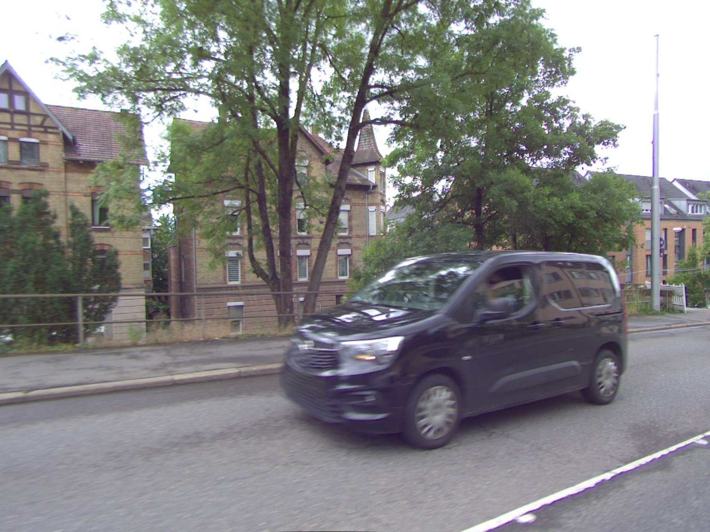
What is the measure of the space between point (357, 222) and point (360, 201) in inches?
61.9

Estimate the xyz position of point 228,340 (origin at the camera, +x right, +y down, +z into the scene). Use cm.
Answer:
(-233, 132, 791)

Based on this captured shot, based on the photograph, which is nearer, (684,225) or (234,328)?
(234,328)

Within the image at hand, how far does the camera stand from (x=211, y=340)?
789 cm

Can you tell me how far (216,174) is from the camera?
12.5 m

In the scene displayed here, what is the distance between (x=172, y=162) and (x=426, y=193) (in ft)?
45.6

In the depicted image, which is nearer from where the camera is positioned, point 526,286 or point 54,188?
point 526,286

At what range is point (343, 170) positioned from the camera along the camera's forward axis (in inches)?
485

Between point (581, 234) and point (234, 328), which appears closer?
point (234, 328)

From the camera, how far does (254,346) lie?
7.69m

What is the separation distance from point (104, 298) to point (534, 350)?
25.6 ft

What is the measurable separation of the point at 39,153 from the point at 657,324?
29.1 metres

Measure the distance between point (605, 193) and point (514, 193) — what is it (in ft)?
14.6

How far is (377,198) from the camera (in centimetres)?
3369

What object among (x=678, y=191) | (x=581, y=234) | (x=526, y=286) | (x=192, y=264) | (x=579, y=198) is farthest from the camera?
(x=678, y=191)

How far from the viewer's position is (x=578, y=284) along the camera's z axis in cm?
602

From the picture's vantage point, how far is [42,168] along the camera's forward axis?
23.2 m

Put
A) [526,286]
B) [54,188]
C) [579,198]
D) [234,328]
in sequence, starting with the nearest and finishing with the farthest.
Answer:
1. [526,286]
2. [234,328]
3. [579,198]
4. [54,188]

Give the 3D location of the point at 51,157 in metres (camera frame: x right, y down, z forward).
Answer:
(-16.91, -5.80, 23.43)

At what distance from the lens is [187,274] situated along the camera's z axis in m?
30.1

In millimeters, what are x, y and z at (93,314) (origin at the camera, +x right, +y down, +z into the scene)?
(-5215, 921, 8436)

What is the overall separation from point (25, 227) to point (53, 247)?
133 centimetres

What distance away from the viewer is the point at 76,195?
24.1 m
